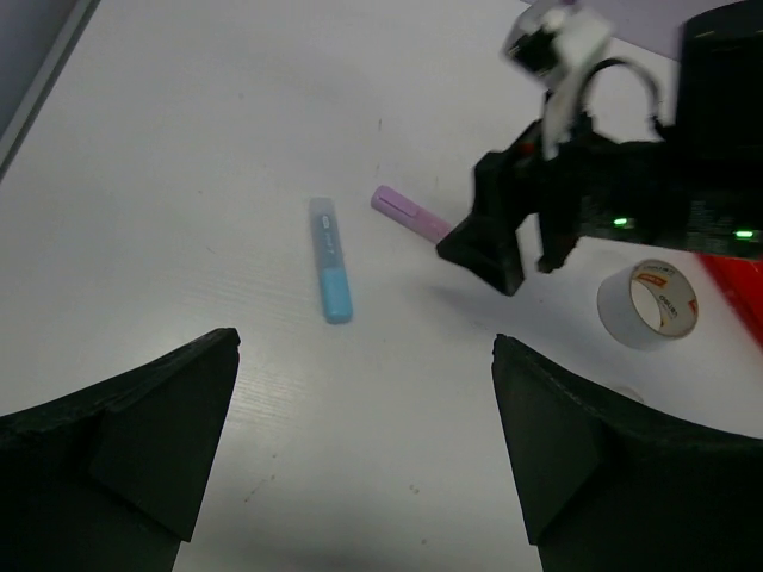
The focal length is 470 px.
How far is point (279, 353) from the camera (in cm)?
39.3
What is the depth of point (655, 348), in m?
0.476
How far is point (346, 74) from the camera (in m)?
0.501
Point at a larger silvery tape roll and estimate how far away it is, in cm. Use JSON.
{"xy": [669, 286], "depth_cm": 48.9}
